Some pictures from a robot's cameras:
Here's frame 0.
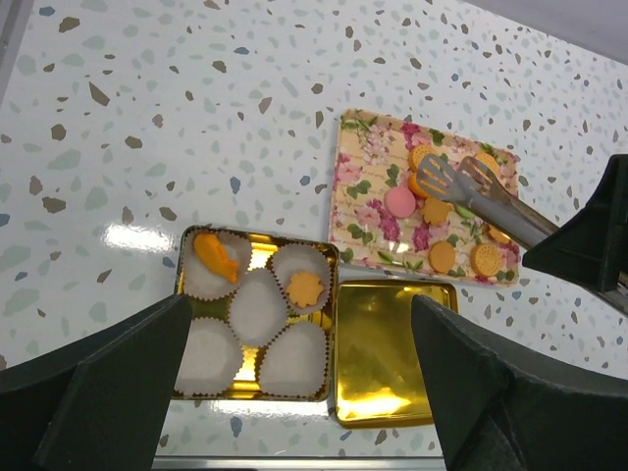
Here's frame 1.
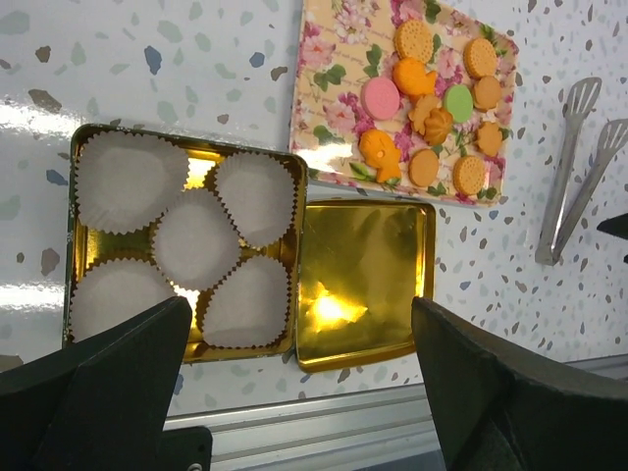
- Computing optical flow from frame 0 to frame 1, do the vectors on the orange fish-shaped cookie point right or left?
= right
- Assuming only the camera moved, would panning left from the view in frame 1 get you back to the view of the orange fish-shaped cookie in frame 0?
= no
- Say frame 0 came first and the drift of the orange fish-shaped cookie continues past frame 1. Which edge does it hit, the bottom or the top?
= the top
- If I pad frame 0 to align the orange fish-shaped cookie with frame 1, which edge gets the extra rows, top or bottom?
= bottom
